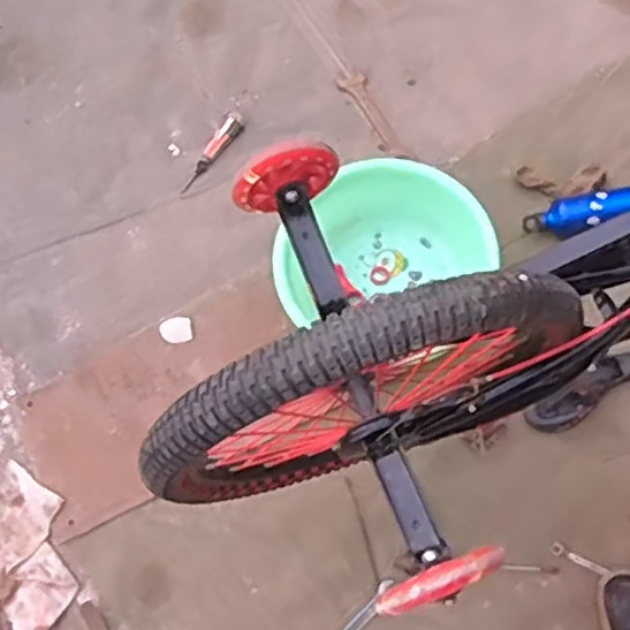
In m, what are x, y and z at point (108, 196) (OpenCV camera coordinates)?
(-0.395, -0.227, 1.452)

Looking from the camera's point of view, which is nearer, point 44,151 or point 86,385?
point 86,385

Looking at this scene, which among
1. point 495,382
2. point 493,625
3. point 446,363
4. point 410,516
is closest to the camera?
point 410,516

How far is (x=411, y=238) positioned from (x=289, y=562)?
0.583 metres

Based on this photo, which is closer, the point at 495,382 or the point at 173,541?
the point at 495,382

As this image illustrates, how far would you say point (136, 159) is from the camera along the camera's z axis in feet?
4.846

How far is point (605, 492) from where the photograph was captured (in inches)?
48.03

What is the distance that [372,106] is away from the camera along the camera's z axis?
1503 millimetres

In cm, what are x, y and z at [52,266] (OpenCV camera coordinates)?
(-48.7, -9.0, 140.8)

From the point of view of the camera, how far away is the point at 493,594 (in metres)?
1.187

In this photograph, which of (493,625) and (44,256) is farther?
(44,256)

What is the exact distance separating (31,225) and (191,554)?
68.5 cm

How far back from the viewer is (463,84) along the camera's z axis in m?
1.515

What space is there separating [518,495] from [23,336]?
0.893 m

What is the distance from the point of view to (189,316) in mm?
1357

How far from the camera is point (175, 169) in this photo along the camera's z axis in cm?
146.6

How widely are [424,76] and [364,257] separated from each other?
42.4cm

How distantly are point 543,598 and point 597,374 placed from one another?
0.360 metres

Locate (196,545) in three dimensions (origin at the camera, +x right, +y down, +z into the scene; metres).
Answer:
(-0.189, 0.366, 1.227)

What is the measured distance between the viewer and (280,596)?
3.966 feet

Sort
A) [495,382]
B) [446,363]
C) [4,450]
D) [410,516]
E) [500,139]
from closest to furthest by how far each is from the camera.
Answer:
[410,516] < [495,382] < [446,363] < [4,450] < [500,139]

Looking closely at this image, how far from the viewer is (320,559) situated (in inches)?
48.68

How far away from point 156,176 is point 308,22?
0.452m
